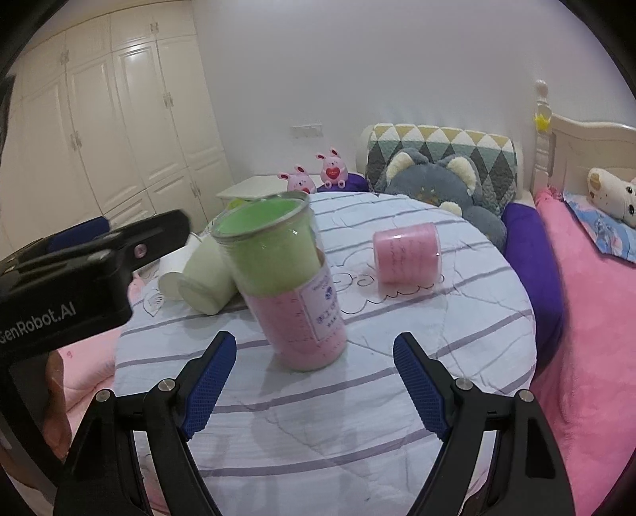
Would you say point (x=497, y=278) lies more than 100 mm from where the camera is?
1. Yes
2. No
1. Yes
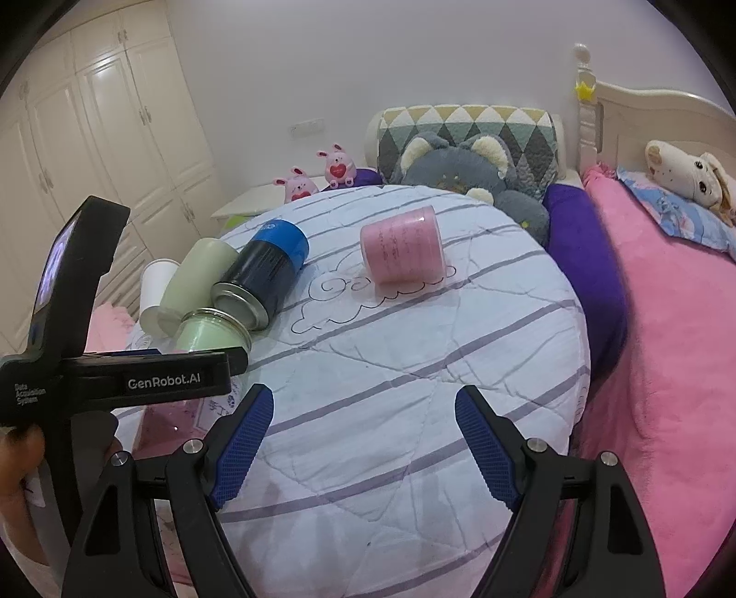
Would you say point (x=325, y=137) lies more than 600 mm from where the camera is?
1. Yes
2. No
1. Yes
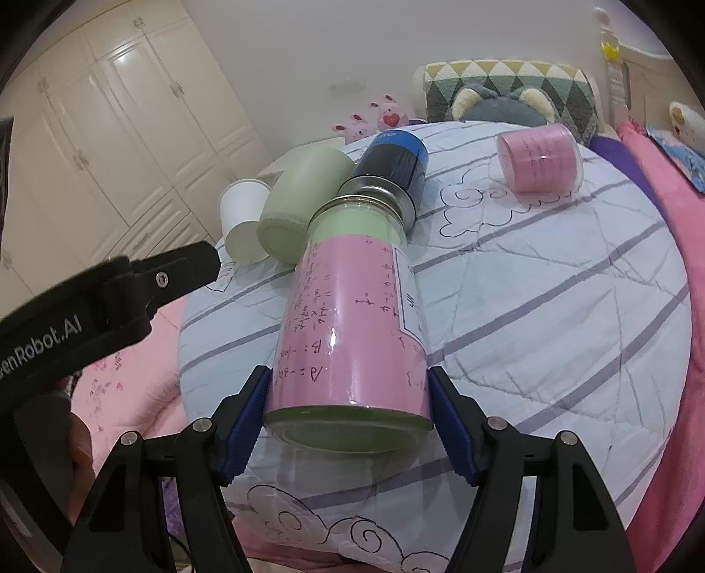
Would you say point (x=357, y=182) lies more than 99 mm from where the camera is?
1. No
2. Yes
2. Yes
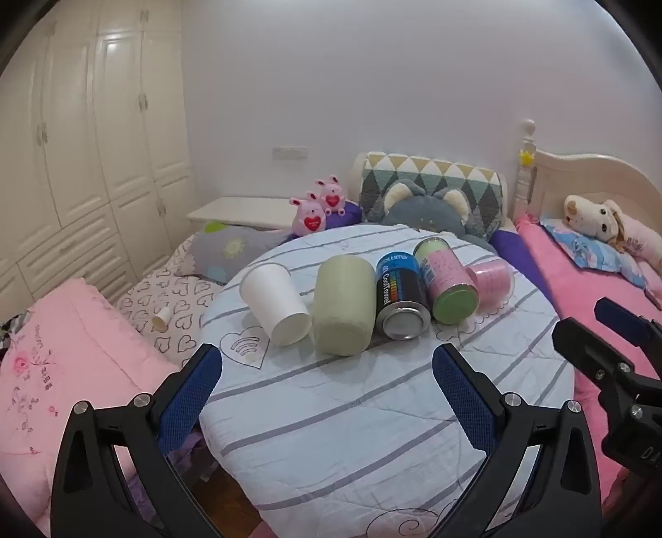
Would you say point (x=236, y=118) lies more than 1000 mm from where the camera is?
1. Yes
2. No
1. Yes
